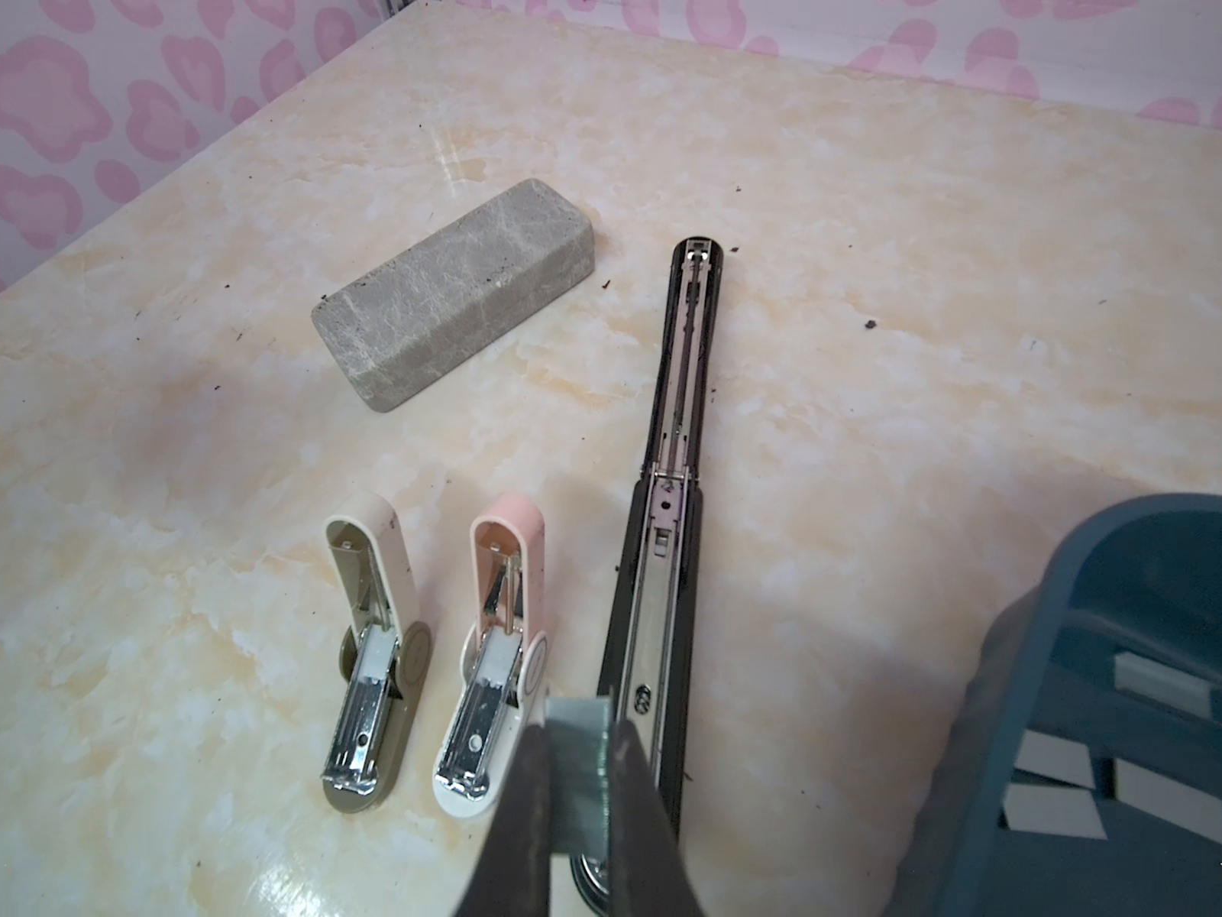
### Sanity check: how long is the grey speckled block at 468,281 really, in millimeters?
approximately 156 millimeters

